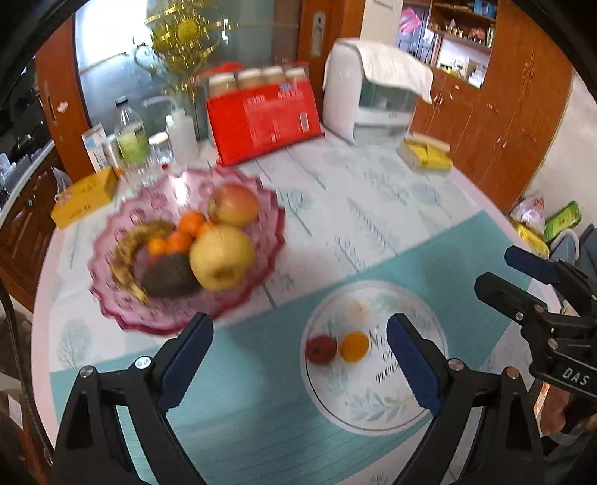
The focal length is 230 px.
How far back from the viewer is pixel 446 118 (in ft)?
4.726

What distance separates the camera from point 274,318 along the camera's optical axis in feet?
0.887

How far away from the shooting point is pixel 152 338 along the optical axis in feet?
0.768

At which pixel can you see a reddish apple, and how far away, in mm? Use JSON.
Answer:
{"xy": [233, 204], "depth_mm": 271}

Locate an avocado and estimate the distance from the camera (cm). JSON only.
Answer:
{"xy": [168, 275], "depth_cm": 23.2}

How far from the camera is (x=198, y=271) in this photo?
0.216 metres

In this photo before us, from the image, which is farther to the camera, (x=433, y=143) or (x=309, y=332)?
(x=433, y=143)

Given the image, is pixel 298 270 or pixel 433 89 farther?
pixel 433 89

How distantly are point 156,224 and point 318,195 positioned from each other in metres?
0.284

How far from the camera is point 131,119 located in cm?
34.8

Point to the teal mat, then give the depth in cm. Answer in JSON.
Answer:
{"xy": [253, 410], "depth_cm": 20.1}

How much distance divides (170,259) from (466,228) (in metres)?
0.549

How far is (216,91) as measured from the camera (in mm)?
348

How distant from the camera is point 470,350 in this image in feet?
0.808

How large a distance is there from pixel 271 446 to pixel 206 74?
0.603 metres

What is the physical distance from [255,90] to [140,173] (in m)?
0.308

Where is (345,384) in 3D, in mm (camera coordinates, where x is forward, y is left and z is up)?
(225, -54, -148)

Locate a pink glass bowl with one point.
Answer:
(123, 298)

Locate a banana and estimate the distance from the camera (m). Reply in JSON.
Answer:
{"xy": [123, 257], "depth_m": 0.234}

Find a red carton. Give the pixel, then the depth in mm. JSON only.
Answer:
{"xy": [264, 119], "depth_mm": 424}

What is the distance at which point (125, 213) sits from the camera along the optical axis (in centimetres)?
28.3

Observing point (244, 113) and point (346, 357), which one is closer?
point (346, 357)

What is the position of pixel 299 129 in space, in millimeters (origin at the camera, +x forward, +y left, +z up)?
(493, -6, 295)
